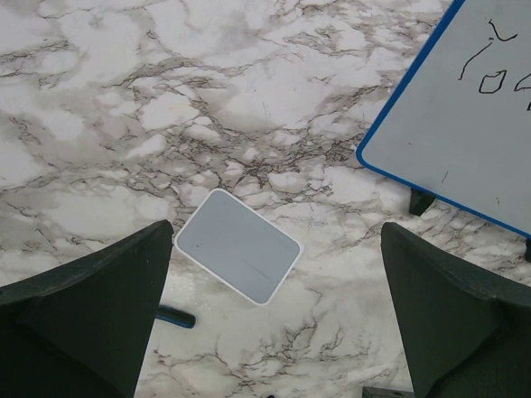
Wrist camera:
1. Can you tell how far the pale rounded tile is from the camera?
It's roughly 0.320 m from the lens.
